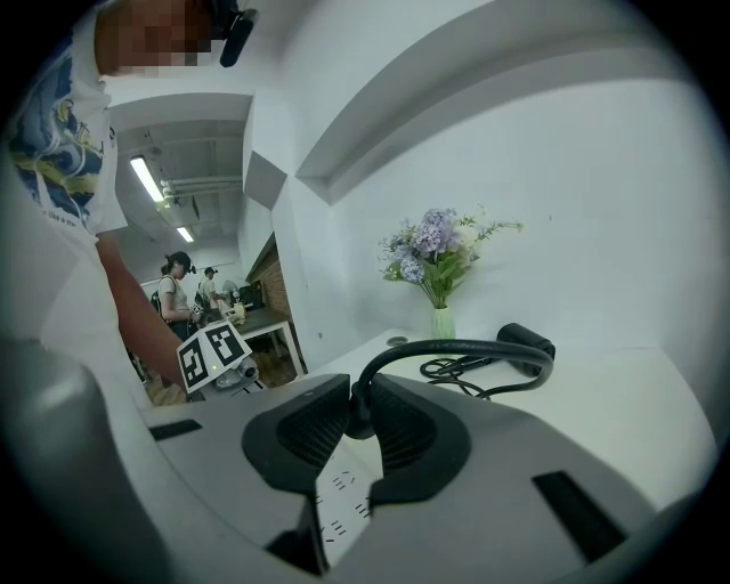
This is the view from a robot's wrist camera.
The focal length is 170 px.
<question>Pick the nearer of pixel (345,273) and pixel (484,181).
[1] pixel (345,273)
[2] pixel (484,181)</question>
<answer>2</answer>
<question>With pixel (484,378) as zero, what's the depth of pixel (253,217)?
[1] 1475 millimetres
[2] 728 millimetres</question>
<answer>1</answer>
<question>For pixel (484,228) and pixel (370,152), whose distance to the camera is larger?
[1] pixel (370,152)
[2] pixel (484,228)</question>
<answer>1</answer>
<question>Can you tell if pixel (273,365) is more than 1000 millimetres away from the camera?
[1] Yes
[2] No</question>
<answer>1</answer>
